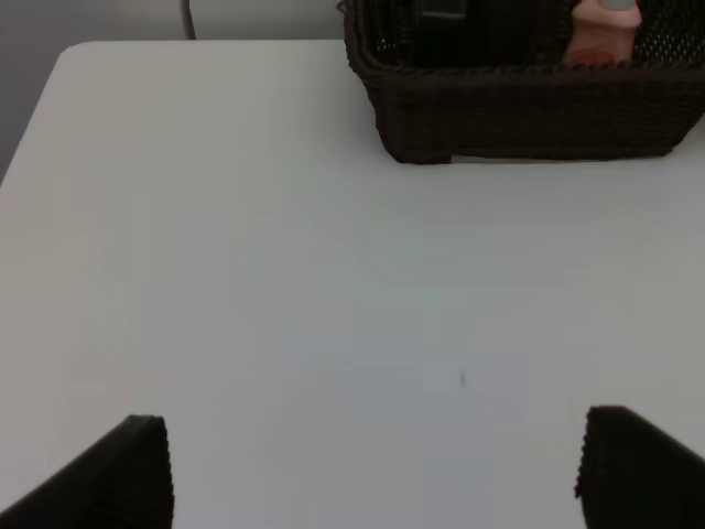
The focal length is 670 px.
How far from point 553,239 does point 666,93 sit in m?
0.128

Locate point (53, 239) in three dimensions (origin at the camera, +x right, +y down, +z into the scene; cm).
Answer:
(-22.1, -1.6, 50.1)

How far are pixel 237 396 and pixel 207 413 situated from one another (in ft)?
0.067

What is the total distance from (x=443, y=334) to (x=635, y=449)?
1.122 feet

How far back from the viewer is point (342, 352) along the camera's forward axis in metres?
0.436

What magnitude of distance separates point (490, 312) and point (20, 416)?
0.304 meters

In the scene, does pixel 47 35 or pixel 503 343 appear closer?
pixel 503 343

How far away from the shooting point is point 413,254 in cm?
48.8

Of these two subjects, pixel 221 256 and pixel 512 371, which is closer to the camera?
pixel 512 371

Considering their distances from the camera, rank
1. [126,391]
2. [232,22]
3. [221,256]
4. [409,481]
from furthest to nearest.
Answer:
[232,22]
[221,256]
[126,391]
[409,481]

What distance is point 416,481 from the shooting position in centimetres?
38.1

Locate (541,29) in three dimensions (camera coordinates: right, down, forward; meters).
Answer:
(0.176, -0.215, 0.628)

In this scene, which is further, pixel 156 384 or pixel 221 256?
pixel 221 256

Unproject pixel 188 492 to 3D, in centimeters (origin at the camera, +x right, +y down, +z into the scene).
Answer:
(-9.1, 12.9, 37.9)

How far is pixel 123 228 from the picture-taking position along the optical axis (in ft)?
1.663

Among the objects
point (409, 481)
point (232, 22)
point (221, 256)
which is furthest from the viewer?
point (232, 22)

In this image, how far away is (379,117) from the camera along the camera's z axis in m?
0.521

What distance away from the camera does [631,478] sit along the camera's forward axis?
10.3 cm

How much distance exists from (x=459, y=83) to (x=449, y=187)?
9.8cm

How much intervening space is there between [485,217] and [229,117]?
24.2 centimetres

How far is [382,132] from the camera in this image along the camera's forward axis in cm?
53.4

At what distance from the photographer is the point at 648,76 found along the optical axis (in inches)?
18.01

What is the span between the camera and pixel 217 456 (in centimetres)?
39.2
